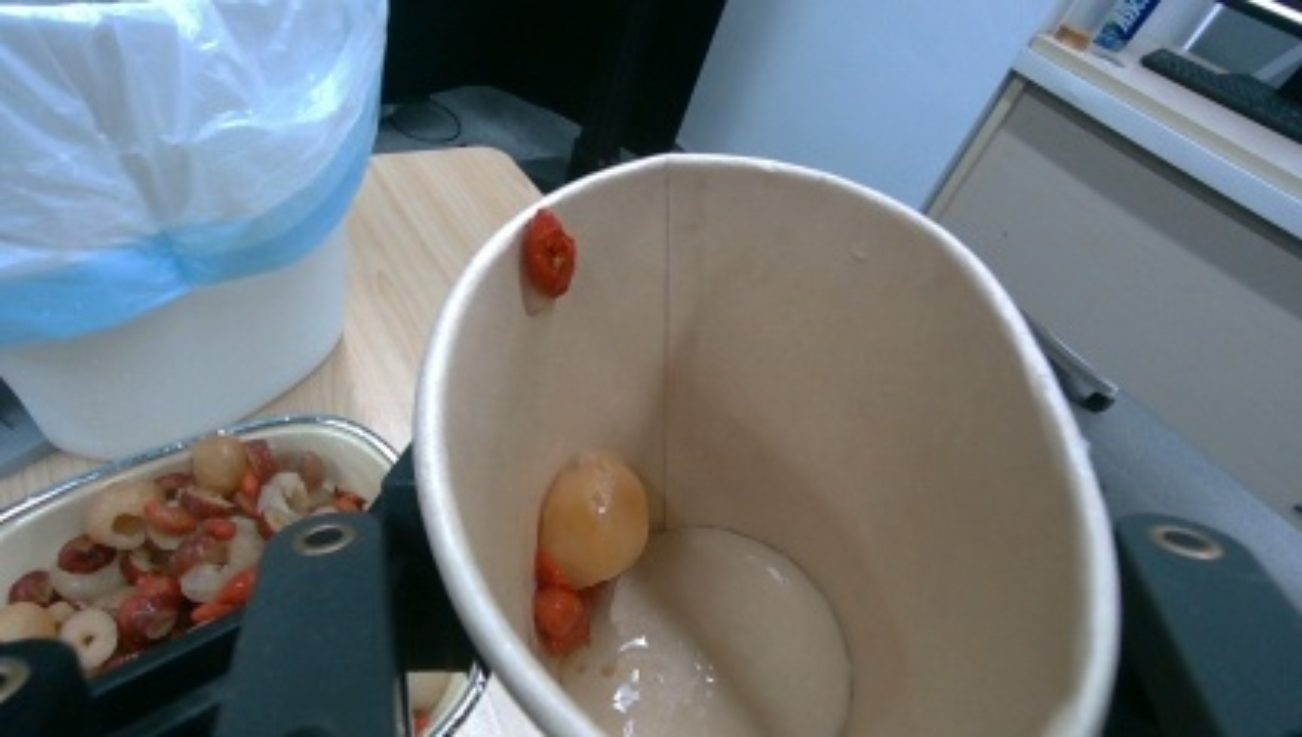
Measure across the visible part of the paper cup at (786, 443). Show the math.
Physical span ≈ 7.0 cm
Endpoints: (416, 443), (1082, 443)
Span in the image = 1082 - 416 = 666 px
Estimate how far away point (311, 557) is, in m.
0.066
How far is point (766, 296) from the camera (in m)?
0.123
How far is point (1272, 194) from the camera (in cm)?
96.9
